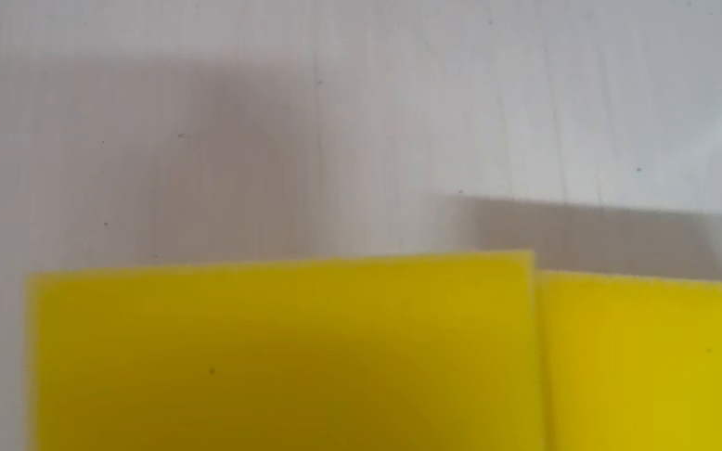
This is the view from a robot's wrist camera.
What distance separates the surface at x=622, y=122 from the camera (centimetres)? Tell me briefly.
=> The distance between the lens and the surface at x=622, y=122 is 18.9 cm.
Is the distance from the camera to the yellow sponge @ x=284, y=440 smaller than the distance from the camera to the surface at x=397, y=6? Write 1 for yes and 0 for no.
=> 1
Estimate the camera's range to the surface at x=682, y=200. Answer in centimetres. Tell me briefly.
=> The surface at x=682, y=200 sits 18.4 cm from the camera.
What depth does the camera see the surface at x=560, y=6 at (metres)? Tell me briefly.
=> Looking through the camera, the surface at x=560, y=6 is about 0.198 m away.
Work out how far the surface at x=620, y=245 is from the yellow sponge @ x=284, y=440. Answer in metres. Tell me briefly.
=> Measured in 3D, the distance from the surface at x=620, y=245 to the yellow sponge @ x=284, y=440 is 0.127 m.
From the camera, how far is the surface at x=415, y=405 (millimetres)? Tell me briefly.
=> The range from the camera to the surface at x=415, y=405 is 81 mm.
